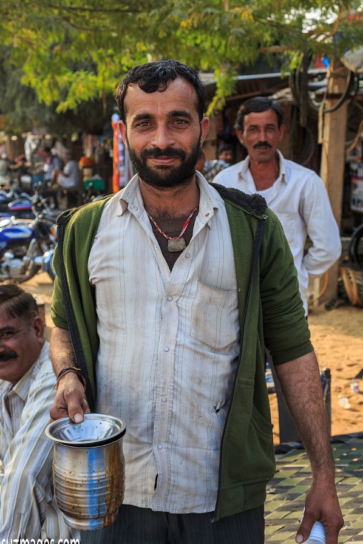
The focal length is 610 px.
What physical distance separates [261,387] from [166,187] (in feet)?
2.02

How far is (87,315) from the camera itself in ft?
5.61

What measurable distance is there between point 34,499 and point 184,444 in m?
0.60

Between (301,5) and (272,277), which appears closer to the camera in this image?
(272,277)

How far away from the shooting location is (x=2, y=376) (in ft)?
8.13

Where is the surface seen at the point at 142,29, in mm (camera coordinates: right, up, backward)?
(-416, 2578, -6379)

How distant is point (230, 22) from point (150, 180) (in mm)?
4574

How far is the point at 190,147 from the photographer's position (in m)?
1.65

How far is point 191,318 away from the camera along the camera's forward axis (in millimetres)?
1603

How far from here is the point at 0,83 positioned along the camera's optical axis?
17.0m

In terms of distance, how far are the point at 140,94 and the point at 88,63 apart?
41.6ft

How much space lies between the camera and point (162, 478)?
5.27 feet

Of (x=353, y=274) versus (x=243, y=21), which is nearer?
(x=243, y=21)

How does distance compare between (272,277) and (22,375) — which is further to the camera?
(22,375)

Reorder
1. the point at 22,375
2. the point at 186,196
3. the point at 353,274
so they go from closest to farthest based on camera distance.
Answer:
the point at 186,196 → the point at 22,375 → the point at 353,274

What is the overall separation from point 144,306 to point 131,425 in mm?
331

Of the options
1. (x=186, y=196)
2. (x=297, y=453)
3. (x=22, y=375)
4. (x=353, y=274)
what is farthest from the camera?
(x=353, y=274)

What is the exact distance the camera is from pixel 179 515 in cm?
163

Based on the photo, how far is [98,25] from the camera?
6.59 metres

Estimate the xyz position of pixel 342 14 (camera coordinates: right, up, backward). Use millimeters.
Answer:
(1577, 2516, -5885)

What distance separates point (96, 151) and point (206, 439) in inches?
658

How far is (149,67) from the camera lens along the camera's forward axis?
64.5 inches

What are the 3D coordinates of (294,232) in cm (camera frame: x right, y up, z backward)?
(66, 23, -351)
